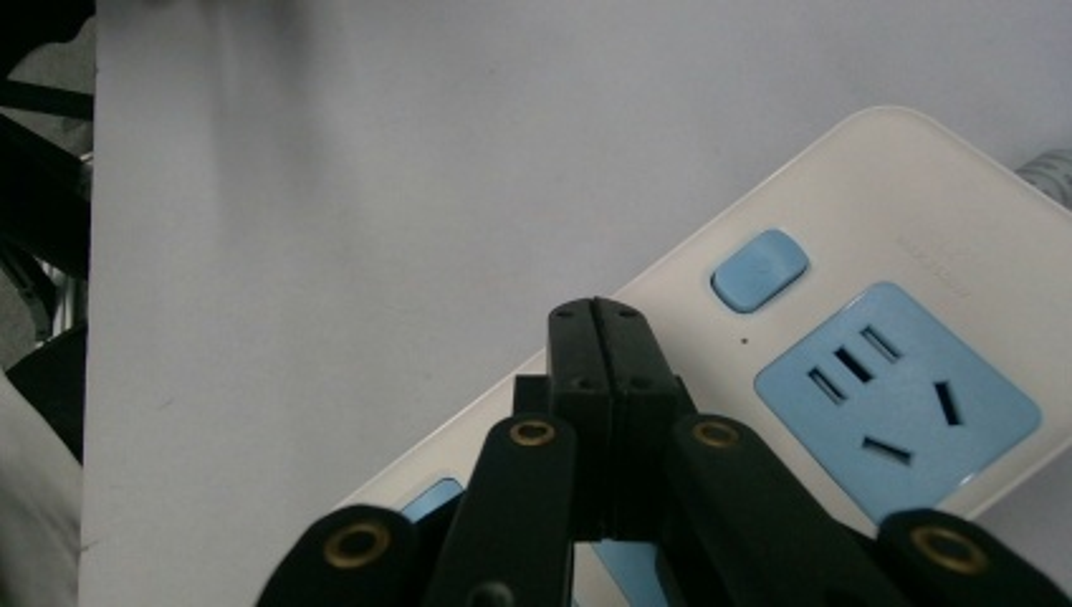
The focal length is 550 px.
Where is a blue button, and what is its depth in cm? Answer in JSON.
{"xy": [759, 269], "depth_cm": 11.1}
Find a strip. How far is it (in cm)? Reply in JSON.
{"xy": [810, 380], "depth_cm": 10.2}
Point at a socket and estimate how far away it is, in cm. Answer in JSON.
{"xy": [893, 400], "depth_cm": 9.8}
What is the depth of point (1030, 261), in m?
0.100
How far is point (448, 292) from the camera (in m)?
0.162
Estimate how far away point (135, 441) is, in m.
0.172
